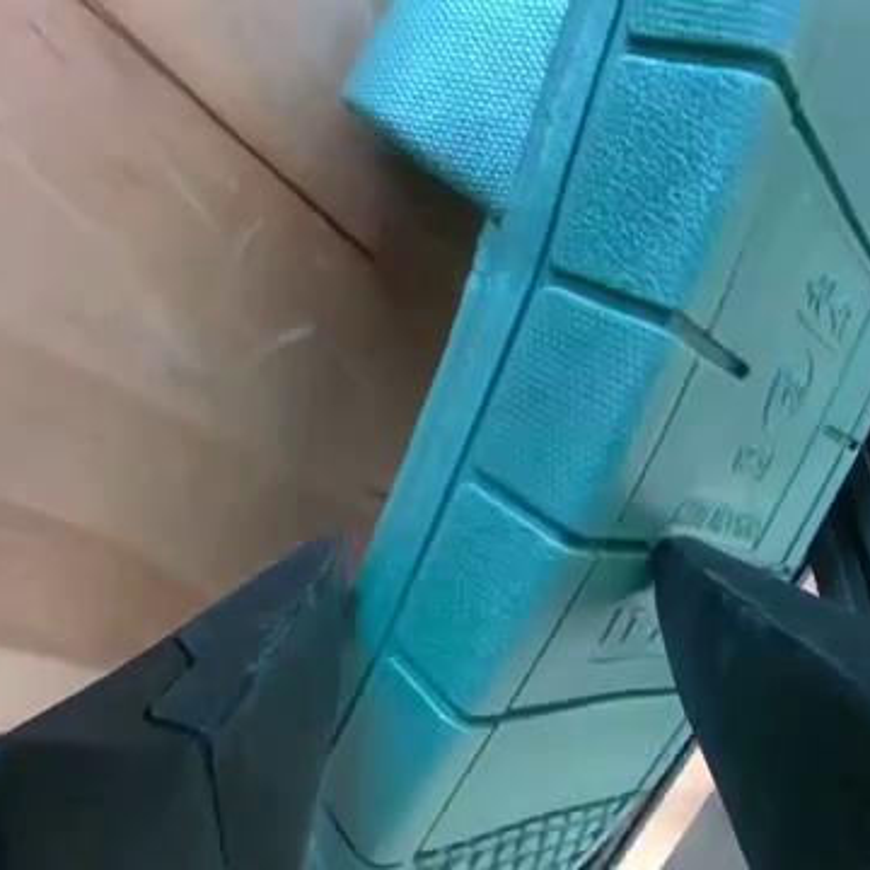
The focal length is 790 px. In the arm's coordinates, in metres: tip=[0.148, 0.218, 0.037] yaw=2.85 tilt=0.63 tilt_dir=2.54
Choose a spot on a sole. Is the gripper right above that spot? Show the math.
Sole: at (646, 486)
Where the gripper would land: (527, 570)
Gap right in the picture ~ 0.007 m
Gap up in the picture ~ 0.018 m
Picture right, in the arm's axes = (cos(yaw), sin(yaw)) = (cos(2.85), sin(2.85)) = (-0.958, 0.287)
Picture up, in the arm's axes = (-sin(yaw), cos(yaw)) = (-0.287, -0.958)
Move = gap right * picture right + gap up * picture up = 0.007 * (-0.958, 0.287) + 0.018 * (-0.287, -0.958) = (-0.012, -0.015) m
New position = tip + move = (0.148, 0.218) + (-0.012, -0.015) = (0.136, 0.203) m
Distance to move = sqrt((-0.012)**2 + (-0.015)**2) = 0.019 m
Lined up (within 0.02 m)? 0.019 < 0.02, so yes
